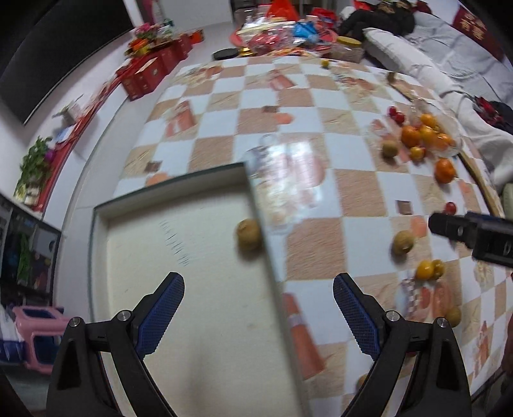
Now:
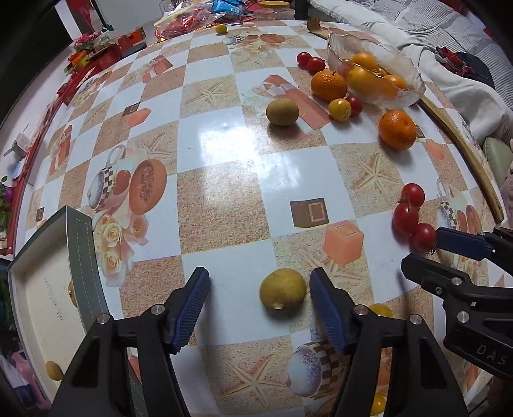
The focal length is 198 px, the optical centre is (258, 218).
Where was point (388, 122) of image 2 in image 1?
[441, 165]
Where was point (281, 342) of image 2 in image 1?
[393, 276]
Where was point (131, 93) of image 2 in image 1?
[263, 95]
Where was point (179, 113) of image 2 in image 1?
[321, 127]
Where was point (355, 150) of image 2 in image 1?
[422, 179]
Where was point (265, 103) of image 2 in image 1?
[376, 139]
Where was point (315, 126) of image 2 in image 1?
[403, 161]
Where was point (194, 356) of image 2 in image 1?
hidden
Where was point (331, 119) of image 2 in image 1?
[411, 158]
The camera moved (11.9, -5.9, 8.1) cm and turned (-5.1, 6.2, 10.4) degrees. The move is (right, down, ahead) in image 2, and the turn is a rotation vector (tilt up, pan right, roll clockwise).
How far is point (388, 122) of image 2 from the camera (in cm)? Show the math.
Same point in image 1: (441, 165)
Lens distortion: too large to triangulate
Estimated depth ≈ 12.9 cm
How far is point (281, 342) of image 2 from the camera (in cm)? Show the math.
Same point in image 1: (393, 276)
Lens distortion: too large to triangulate
Estimated depth ≈ 11.0 cm
